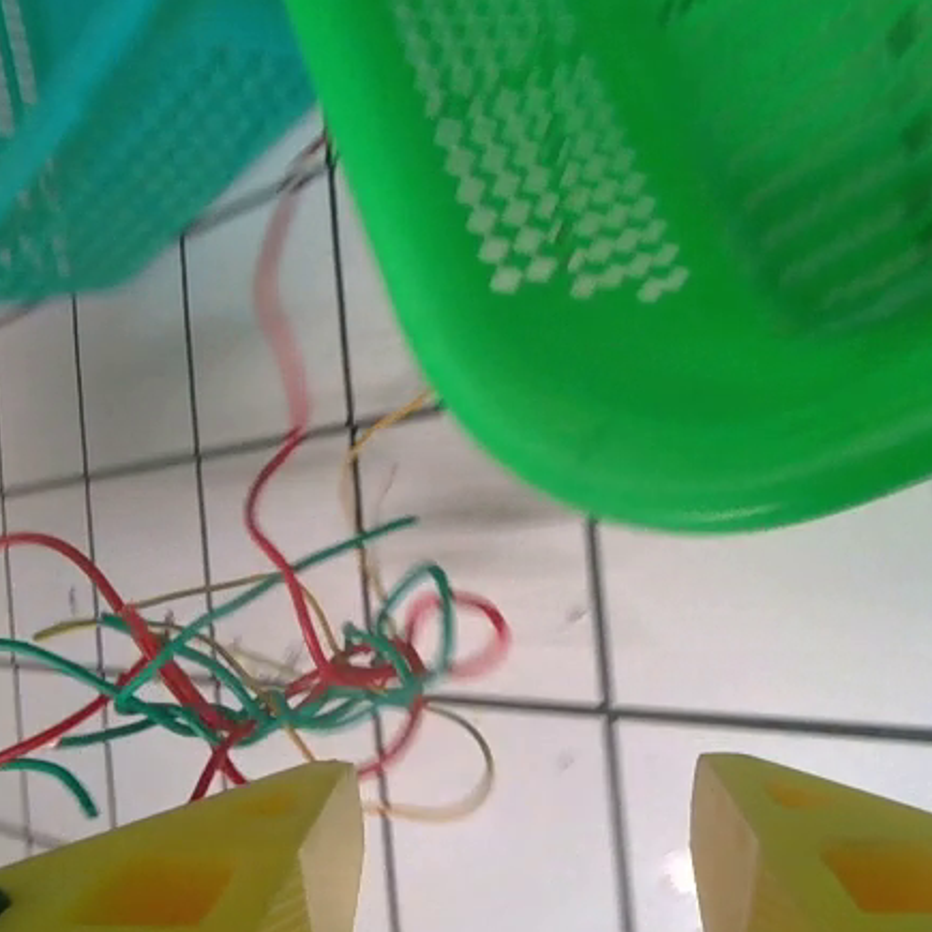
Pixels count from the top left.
Q1. Does reaching the green basket located at (748, 245) mean moving the hand left or right?
A1. Right.

Q2. To point the jaws dead-on at the teal basket located at (33, 125), how much should they move horizontally and vertically in the end effector's frame? Roughly is fine.
A2. Left 5 inches, up 2 inches.

Q3. find the forward offset of the teal basket located at (33, 125) from the fingertips along the gripper's axis
Roughly is fine.
A3. Around 8 inches.

Q4. With 10 inches more along my pointing direction, would I still be short of the green basket located at (748, 245)?
A4. No.

